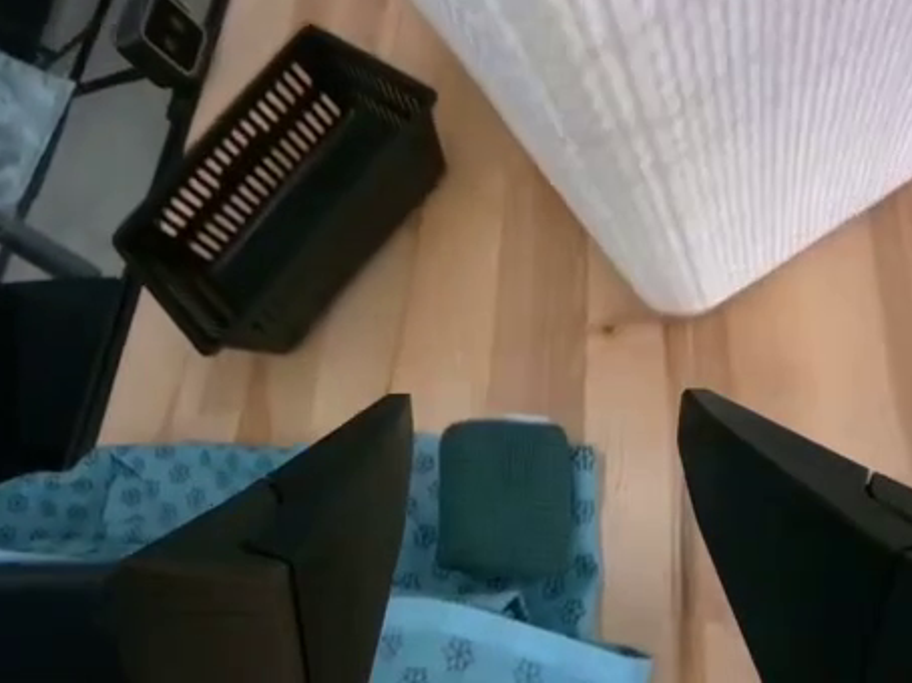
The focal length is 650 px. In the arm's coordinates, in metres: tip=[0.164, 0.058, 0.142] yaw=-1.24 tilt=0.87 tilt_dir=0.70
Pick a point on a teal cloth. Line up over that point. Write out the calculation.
Teal cloth: at (161, 503)
Where the gripper would land: (687, 534)
Gap right in the image: about -0.240 m
Gap up in the image: about 0.020 m
Image right, in the arm's axes = (cos(yaw), sin(yaw)) = (cos(-1.24), sin(-1.24)) = (0.325, -0.946)
Image up, in the arm's axes = (-sin(yaw), cos(yaw)) = (0.946, 0.325)
Move = gap right * image right + gap up * image up = -0.240 * (0.325, -0.946) + 0.020 * (0.946, 0.325) = (-0.059, 0.234) m
New position = tip + move = (0.164, 0.058) + (-0.059, 0.234) = (0.105, 0.292) m
Length of the move = sqrt((-0.059)^2 + 0.234^2) = 0.241 m
Lined up already (within 0.02 m)? 0.241 >= 0.02, so no
